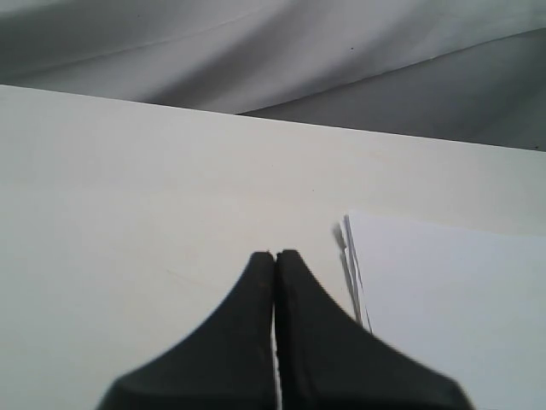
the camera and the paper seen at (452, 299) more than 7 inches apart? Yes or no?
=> Yes.
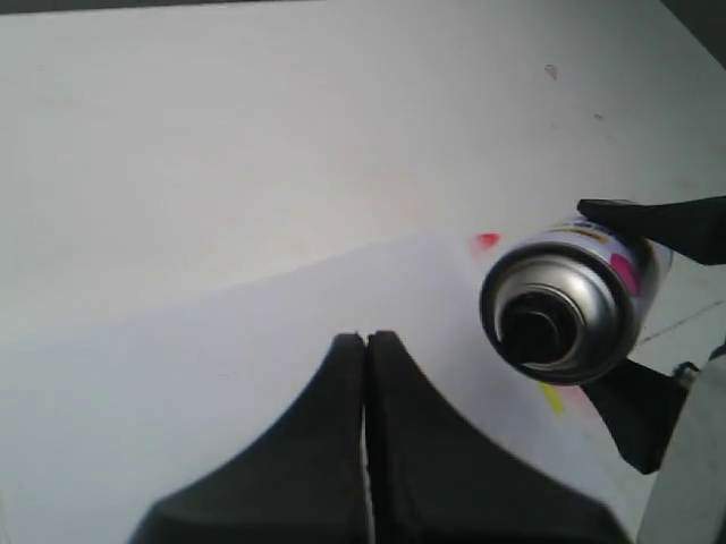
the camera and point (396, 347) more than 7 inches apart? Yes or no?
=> No.
